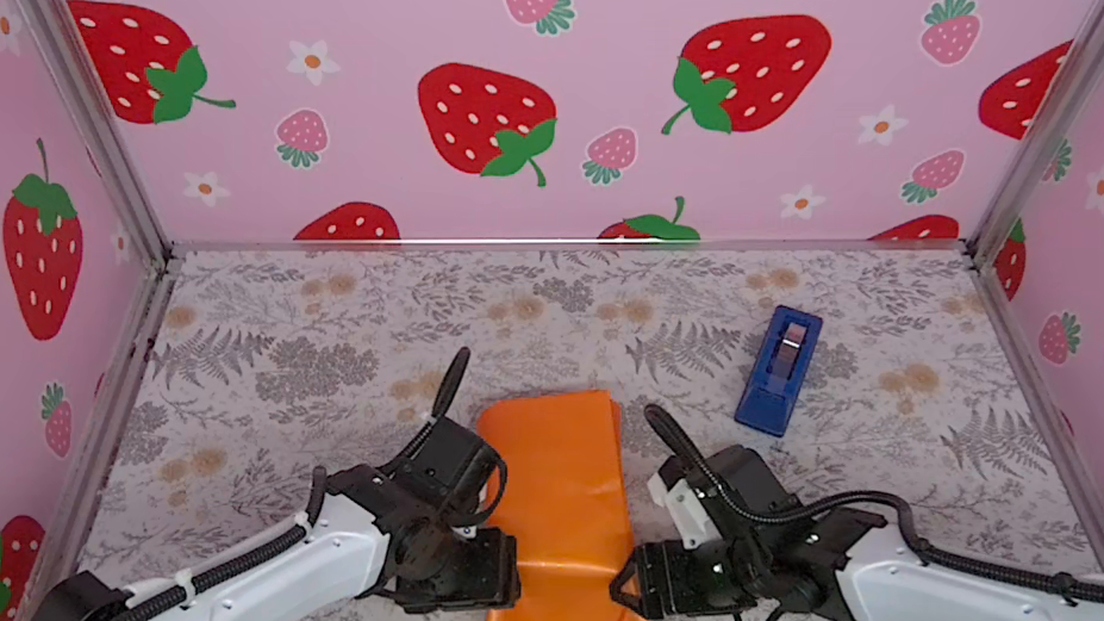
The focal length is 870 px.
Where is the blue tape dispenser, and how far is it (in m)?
(768, 399), 0.997 m
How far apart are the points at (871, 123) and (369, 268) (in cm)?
69.8
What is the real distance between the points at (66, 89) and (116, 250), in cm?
23.7
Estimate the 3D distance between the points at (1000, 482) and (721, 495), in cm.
50.3
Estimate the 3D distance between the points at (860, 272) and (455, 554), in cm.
76.1
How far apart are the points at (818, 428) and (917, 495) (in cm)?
13.1
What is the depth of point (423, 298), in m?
1.185
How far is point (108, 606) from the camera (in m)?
0.462
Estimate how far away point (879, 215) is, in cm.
124.7
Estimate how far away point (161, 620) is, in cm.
46.3
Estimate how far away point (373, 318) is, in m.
1.159
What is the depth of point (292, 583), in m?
0.538
